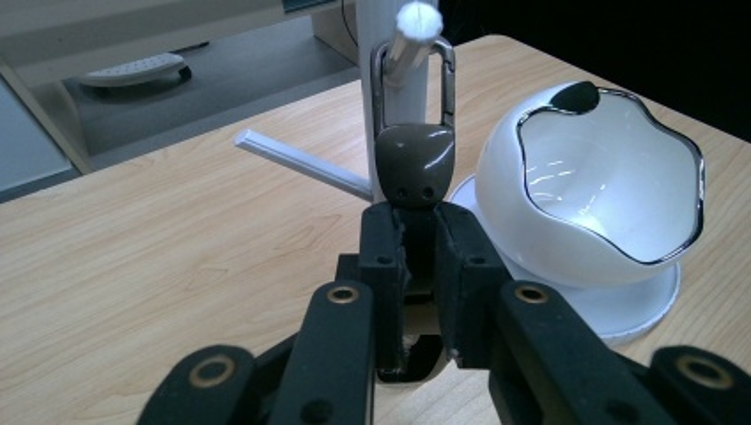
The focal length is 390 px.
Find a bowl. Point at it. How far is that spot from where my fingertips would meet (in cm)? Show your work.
Where the fingertips would meet: at (408, 238), depth ≈ 11.4 cm
Bowl: at (590, 174), depth ≈ 28.9 cm
Ahead = object depth - fingertip depth = 28.9 - 11.4 = 17.5 cm
Right of the fingertips ≈ 15.3 cm
Down from the fingertips ≈ -3.6 cm
Total distance = √(ahead² + right² + down²) = √(17.5² + 15.3² + (-3.6)²) = 23.5 cm
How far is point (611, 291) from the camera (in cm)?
25.4
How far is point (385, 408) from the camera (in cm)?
22.1
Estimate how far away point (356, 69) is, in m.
1.706
